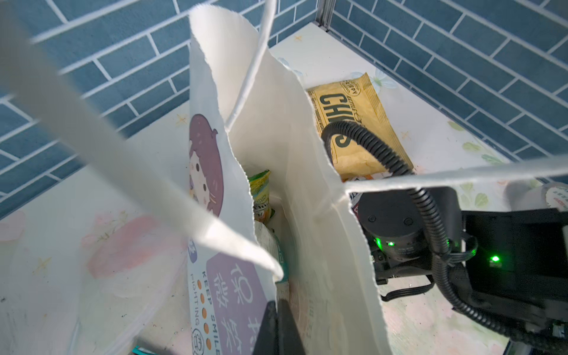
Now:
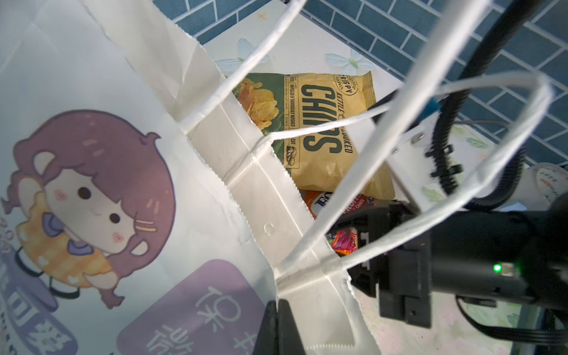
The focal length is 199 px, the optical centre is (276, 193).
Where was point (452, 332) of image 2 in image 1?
[449, 323]
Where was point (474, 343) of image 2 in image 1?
[470, 336]
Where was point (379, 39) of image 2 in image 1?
[403, 60]
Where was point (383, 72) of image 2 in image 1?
[404, 90]
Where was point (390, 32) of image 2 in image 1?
[414, 55]
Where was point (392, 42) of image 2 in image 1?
[416, 64]
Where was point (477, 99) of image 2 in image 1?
[497, 119]
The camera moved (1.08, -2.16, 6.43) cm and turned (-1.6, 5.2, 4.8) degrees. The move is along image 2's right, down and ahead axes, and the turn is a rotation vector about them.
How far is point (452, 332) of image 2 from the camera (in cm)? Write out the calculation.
In image 1: (449, 323)
Lens distortion: small, but non-square pixels can throw off triangulation
Depth by eye ~ 27.9 cm
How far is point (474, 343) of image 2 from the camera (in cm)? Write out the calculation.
In image 1: (470, 336)
Lens distortion: small, but non-square pixels can throw off triangulation
Depth by eye ~ 27.7 cm
